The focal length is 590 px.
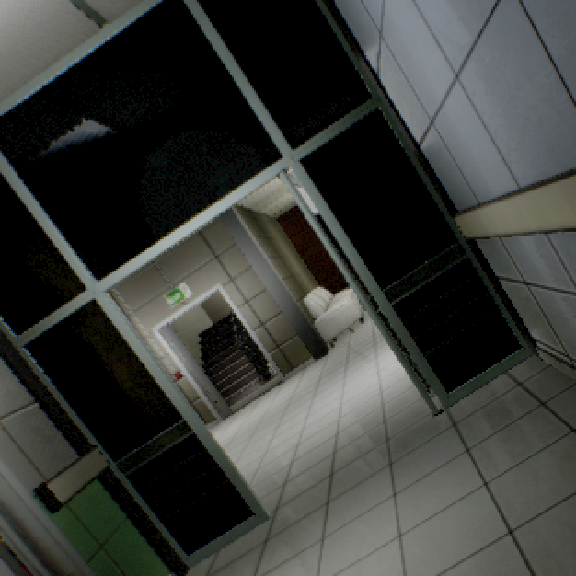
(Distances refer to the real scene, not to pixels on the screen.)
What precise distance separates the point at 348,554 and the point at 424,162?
95.3 inches

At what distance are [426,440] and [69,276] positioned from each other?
105 inches

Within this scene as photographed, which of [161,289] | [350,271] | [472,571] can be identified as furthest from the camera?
[161,289]

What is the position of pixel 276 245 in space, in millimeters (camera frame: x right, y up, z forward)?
(-141, 884, 13922)

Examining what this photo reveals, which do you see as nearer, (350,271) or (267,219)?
(350,271)

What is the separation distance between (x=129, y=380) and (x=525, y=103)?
338cm

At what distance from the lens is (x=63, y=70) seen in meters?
4.26

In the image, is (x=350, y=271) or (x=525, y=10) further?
(x=350, y=271)

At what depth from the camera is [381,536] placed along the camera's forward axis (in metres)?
2.86

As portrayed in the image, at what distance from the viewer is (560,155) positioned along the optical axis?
1715mm

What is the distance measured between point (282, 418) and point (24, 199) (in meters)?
4.44

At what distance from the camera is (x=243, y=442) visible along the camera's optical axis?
25.9ft

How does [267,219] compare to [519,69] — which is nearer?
[519,69]

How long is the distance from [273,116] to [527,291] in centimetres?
204

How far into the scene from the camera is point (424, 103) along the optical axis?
3.02 metres

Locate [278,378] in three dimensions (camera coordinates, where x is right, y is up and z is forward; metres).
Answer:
(-0.12, -1.94, 12.36)

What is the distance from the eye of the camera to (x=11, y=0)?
3.51 metres

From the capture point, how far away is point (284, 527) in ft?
12.8

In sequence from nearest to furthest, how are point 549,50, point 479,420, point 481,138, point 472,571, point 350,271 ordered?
point 549,50 < point 472,571 < point 481,138 < point 479,420 < point 350,271

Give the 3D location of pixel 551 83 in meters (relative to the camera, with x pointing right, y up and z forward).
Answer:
(0.70, 0.53, 1.53)

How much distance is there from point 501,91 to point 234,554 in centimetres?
344

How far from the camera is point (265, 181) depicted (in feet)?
13.5

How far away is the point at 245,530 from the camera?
4288 millimetres
